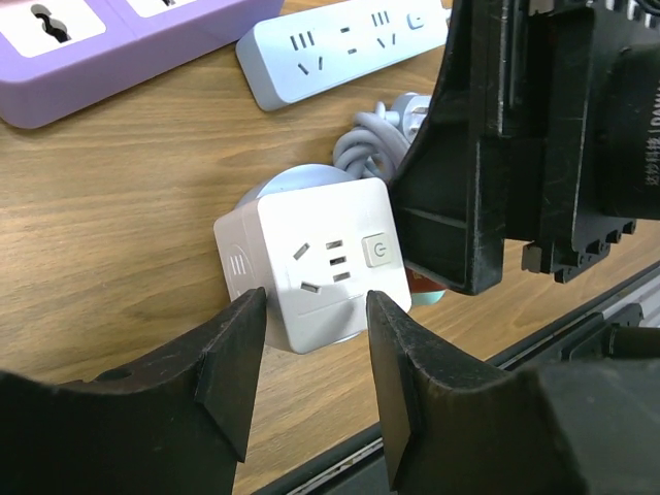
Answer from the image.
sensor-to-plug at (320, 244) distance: 14.7 cm
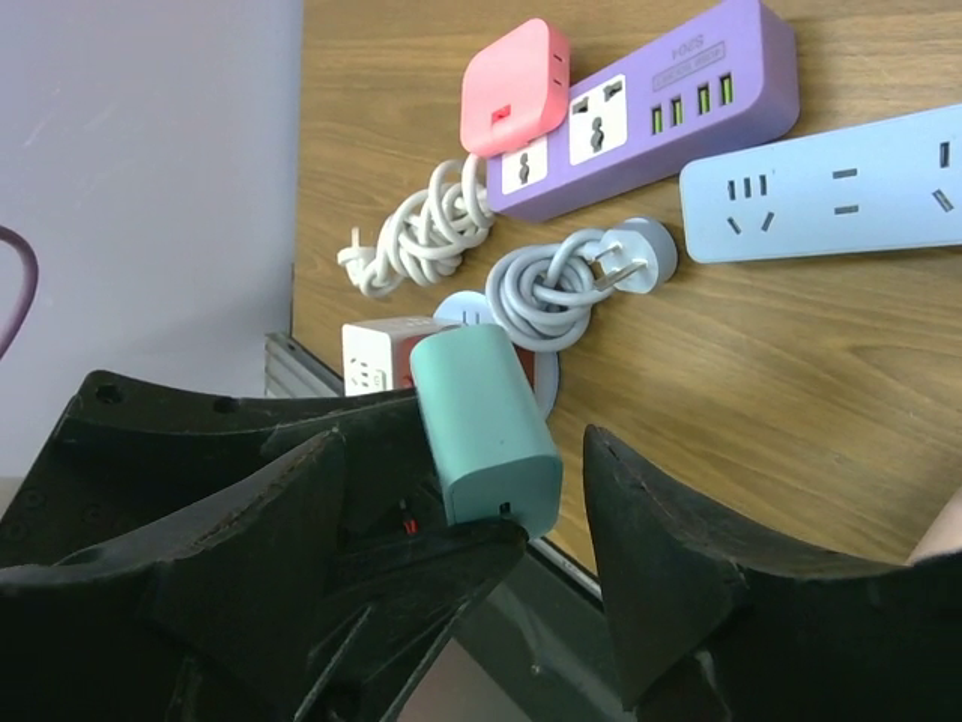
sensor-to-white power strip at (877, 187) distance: 20.0 cm
